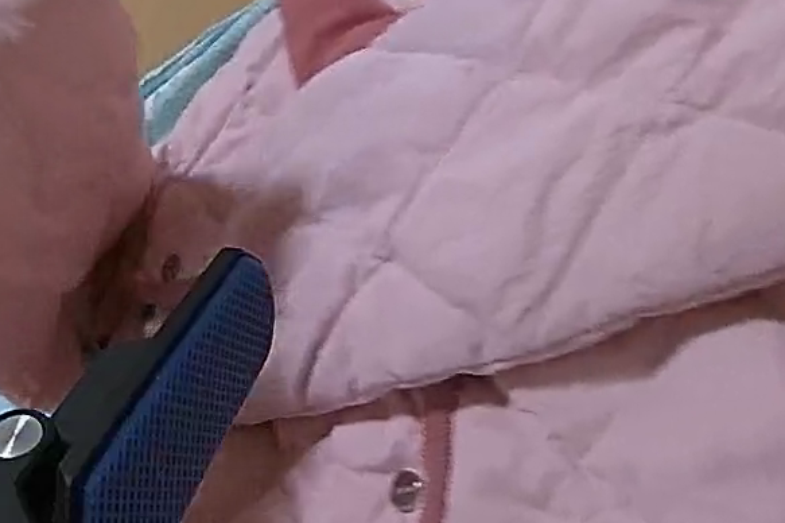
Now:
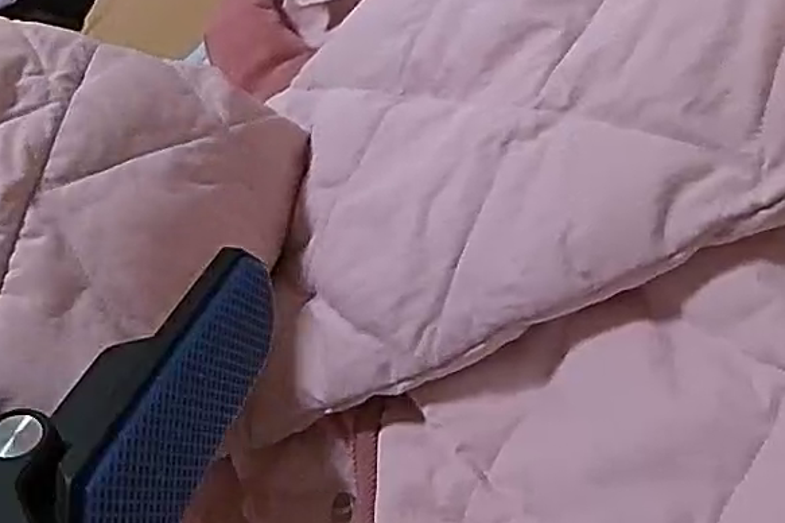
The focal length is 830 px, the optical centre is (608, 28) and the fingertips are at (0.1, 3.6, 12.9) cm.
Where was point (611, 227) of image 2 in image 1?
[752, 226]
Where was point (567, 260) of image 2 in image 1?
[702, 256]
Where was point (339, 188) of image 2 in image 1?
[435, 156]
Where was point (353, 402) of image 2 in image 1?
[433, 379]
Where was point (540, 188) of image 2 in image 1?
[677, 181]
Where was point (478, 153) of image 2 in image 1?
[609, 140]
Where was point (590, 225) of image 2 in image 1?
[729, 223]
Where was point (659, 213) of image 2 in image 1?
out of view
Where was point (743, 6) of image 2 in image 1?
out of view
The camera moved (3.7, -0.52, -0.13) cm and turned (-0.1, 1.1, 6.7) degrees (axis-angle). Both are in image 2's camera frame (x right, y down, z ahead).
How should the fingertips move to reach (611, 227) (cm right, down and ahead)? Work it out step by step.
In image 1: (752, 226)
Lens distortion: small
Without the rotation = (752, 226) rotated by (0.1, -1.1, -6.7) degrees = (758, 207)
Parallax in x = 758 - 611 = 147 px
Pixels from centre = 758 - 608 = 150 px
Depth = (focal length * move right - pixels from centre * move ahead) / parallax = (830 * 3.7 - 150 * (-0.13)) / 147 = (3071 - (-19.5)) / 147 = 3090.5 / 147 = 21.0 cm
Right of the camera = (x - centre x) * depth / focal length = (611 - 608) * 21.0 / 830 = 0.1 cm
Down from the camera = (y - centre y) * depth / focal length = (227 - 28) * 21.0 / 830 = 5.0 cm
Offset = (right, down, depth) - fingertips = (0.1, 5.0, 21.0) - (0.1, 3.6, 12.9) = (0.0, 1.4, 8.1) cm
Between the fingers? no
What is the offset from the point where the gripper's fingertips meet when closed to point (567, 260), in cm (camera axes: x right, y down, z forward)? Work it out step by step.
In image 1: (702, 256)
Lens distortion: small
Without the rotation = (702, 256) rotated by (0.1, -1.1, -6.7) degrees = (712, 242)
Parallax in x = 712 - 567 = 145 px
Pixels from centre = 712 - 608 = 104 px
Depth = (focal length * move right - pixels from centre * move ahead) / parallax = (830 * 3.7 - 104 * (-0.13)) / 145 = (3071 - (-13.52)) / 145 = 3084.52 / 145 = 21.3 cm
Right of the camera: about -1.1 cm
Down from the camera: about 6.1 cm
Offset = (right, down, depth) - fingertips = (-1.1, 6.1, 21.3) - (0.1, 3.6, 12.9) = (-1.2, 2.5, 8.4) cm
Between the fingers? no
